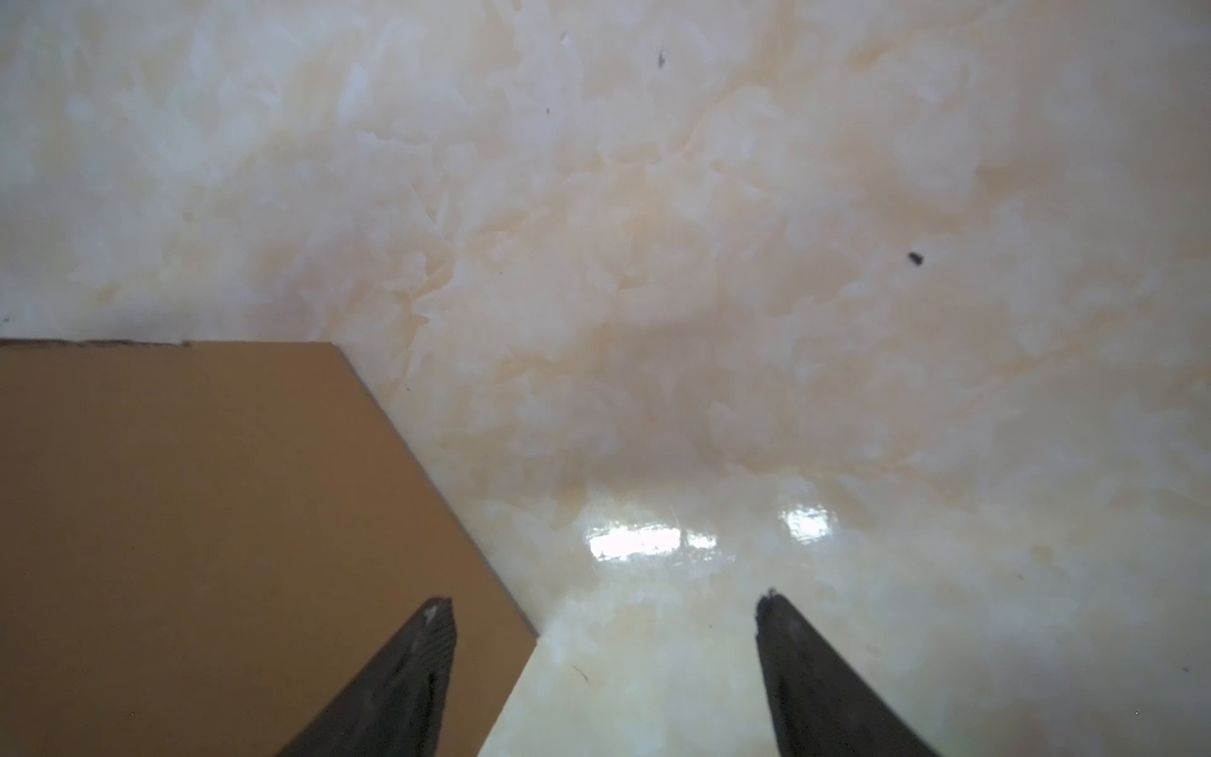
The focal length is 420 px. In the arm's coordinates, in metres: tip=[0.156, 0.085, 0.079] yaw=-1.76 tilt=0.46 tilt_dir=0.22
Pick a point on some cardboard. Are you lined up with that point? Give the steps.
Cardboard: at (196, 525)
Spot straight below the gripper: (639, 508)
Offset right in the image ≈ -0.102 m
Offset up in the image ≈ 0.015 m, ignoring height (the point only appears below the landing spot because of the viewpoint)
Image right, in the arm's axes = (cos(yaw), sin(yaw)) = (cos(-1.76), sin(-1.76)) = (-0.188, -0.982)
Image up, in the arm's axes = (-sin(yaw), cos(yaw)) = (0.982, -0.188)
Move = offset right · image right + offset up · image up = -0.102 · (-0.188, -0.982) + 0.015 · (0.982, -0.188) = (0.034, 0.097) m
New position = tip + move = (0.156, 0.085) + (0.034, 0.097) = (0.190, 0.182) m
Distance to move = √(0.034² + 0.097²) = 0.103 m
Lined up (within 0.02 m)? 0.103 ≥ 0.02, so no
